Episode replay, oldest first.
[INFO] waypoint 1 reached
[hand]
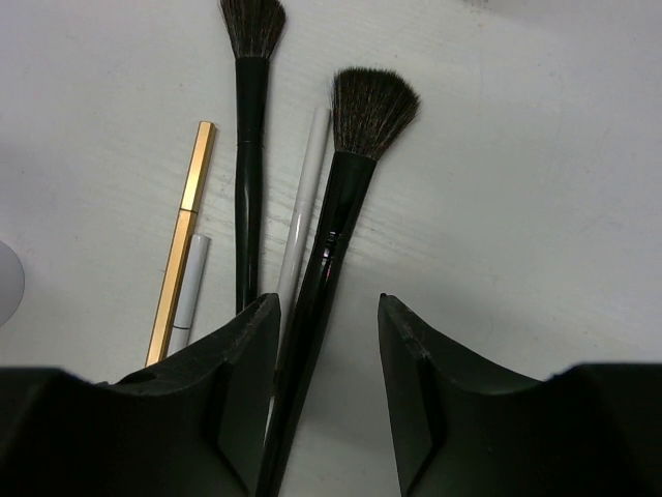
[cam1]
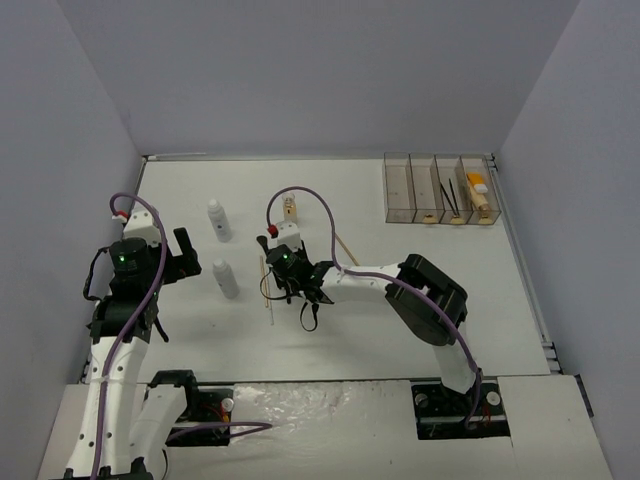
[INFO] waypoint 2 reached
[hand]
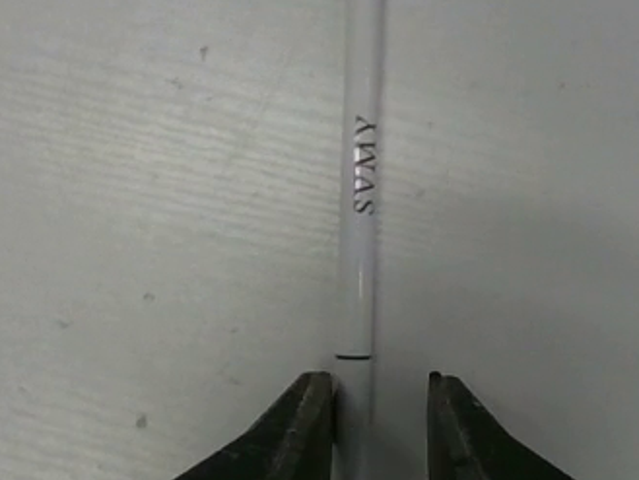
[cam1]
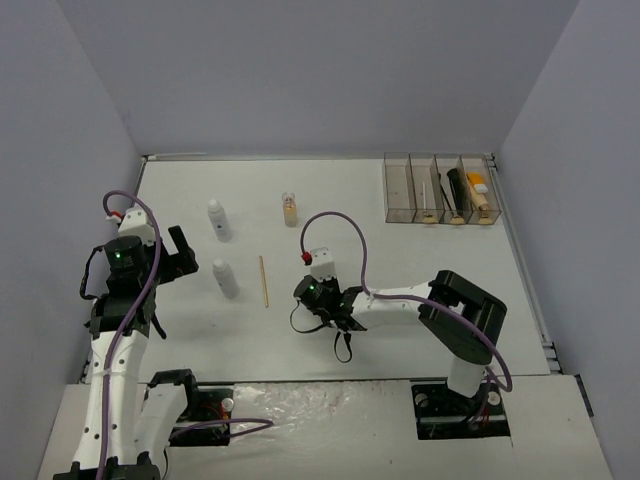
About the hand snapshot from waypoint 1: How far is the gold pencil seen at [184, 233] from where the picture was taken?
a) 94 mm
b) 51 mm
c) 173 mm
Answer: c)
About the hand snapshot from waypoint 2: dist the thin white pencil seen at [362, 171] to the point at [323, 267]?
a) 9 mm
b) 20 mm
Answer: b)
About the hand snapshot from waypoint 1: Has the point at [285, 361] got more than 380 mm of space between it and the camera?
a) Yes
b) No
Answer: b)
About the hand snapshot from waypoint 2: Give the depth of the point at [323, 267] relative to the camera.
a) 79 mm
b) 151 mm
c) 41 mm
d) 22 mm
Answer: b)
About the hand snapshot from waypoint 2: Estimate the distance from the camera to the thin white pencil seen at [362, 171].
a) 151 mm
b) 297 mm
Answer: a)
